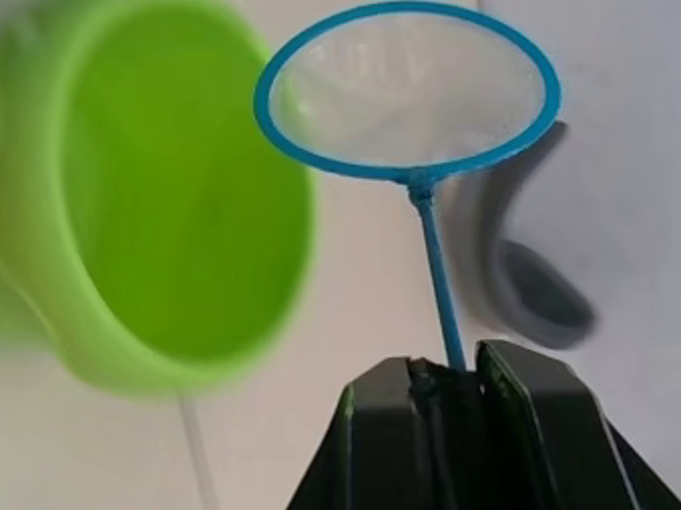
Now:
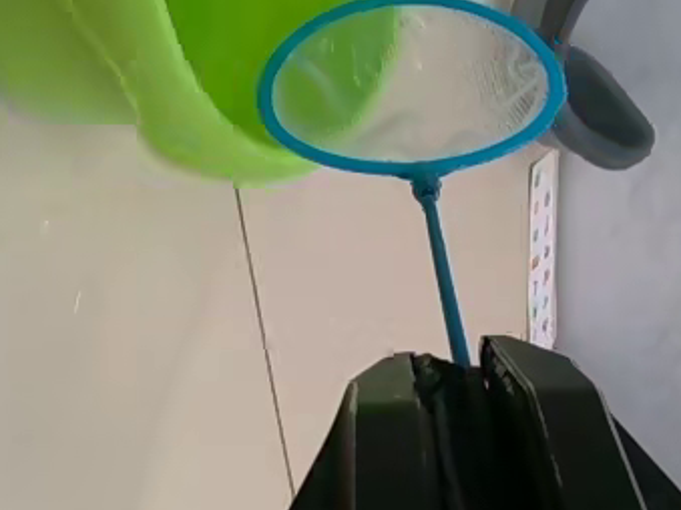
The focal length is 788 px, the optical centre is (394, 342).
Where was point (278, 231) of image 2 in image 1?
[229, 437]
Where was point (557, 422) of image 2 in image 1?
on the gripper
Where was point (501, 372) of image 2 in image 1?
on the gripper
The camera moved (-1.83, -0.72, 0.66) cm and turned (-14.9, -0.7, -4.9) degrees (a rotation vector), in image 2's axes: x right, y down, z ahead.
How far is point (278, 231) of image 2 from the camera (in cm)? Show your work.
In image 1: (229, 437)
Lens distortion: small
With the camera's turn undone = (229, 437) rotated by (14.9, 0.7, 4.9) degrees = (240, 217)
Parallax in x = 240 - 278 = -38 px
Pixels from centre = 240 - 394 = -154 px
Depth = (focal length * move right - pixels from centre * move ahead) / parallax = (788 * (-1.83) - (-154) * 0.66) / (-38) = (-1442.04 - (-101.64)) / (-38) = -1340.4 / (-38) = 35.3 cm
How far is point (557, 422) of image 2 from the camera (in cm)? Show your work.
In image 1: it moves with the camera, so can't triangulate
Depth by eye: about 6.9 cm
